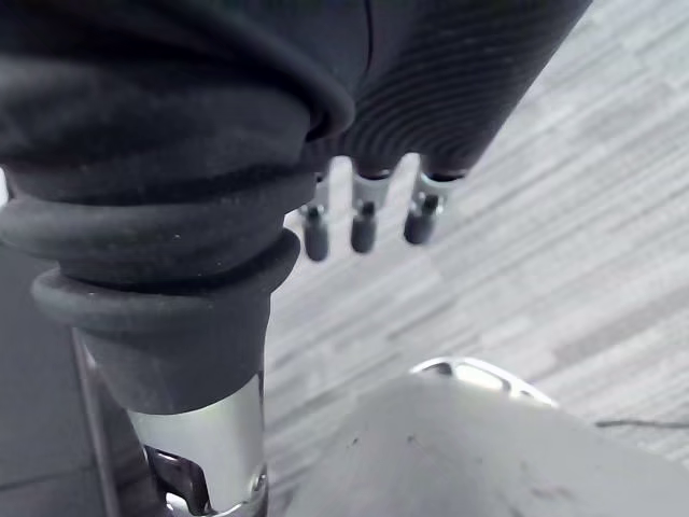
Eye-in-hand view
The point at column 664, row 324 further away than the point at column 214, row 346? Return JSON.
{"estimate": true}
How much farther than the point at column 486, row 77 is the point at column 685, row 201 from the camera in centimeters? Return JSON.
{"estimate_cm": 37.9}
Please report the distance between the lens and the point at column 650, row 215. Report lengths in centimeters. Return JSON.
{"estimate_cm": 46.1}
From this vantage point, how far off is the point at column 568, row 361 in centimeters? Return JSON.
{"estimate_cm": 47.0}
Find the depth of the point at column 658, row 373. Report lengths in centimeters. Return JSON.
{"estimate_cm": 43.0}
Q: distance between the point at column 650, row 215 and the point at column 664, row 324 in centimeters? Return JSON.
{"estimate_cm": 15.4}
